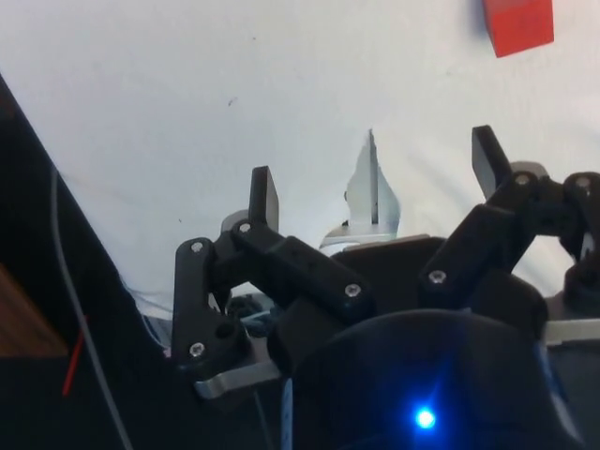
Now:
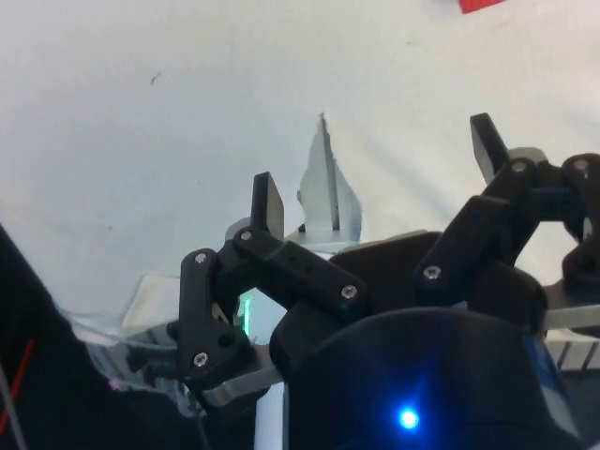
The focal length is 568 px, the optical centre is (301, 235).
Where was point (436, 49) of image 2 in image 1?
[471, 79]
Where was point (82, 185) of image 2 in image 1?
[160, 184]
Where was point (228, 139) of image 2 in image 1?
[289, 148]
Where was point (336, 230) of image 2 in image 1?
[374, 224]
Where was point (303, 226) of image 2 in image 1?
[347, 221]
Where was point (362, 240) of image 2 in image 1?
[397, 234]
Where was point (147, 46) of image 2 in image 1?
[229, 74]
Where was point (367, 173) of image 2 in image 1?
[406, 178]
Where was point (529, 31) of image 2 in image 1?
[551, 66]
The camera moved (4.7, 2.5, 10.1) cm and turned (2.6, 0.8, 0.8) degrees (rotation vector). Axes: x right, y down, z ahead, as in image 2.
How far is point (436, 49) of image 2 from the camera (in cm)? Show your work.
Match in image 1: (471, 79)
Lens distortion: small
Without the rotation = (471, 79) rotated by (-2.6, -0.8, -0.8) degrees = (459, 105)
Shift in y = 105 − 49 = 56 px
Pixels from centre = 105 − 235 = -130 px
Depth = (focal length × move down − pixels from centre × move ahead) / shift = (568 × 2.5 − (-130) × 10.1) / 56 = (1420 − (-1313)) / 56 = 2733 / 56 = 48.8 cm
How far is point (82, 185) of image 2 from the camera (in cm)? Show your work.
Match in image 1: (160, 184)
Lens distortion: small
Without the rotation = (160, 184) rotated by (-2.6, -0.8, -0.8) degrees = (151, 212)
Shift in x = 151 − 82 = 69 px
Pixels from centre = 151 − 301 = -150 px
Depth = (focal length × move right − pixels from centre × move ahead) / shift = (568 × 4.7 − (-150) × 10.1) / 69 = (2669.6 − (-1515)) / 69 = 4184.6 / 69 = 60.6 cm
